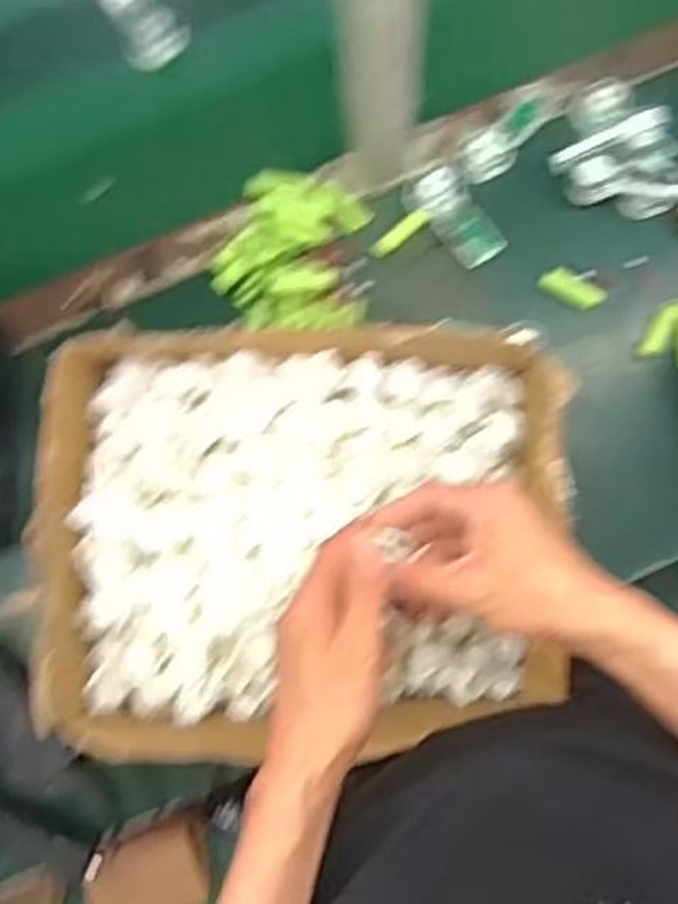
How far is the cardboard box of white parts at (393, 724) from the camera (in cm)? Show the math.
Opposite edges: (28, 527), (571, 527)
Actual size ≈ 41.0 cm
Apparent size = 571 − 28 = 543 px
Focal length ≈ 920 px
Depth = focal length × actual size / apparent size = 920 × 41.0 / 543 = 69.5 cm
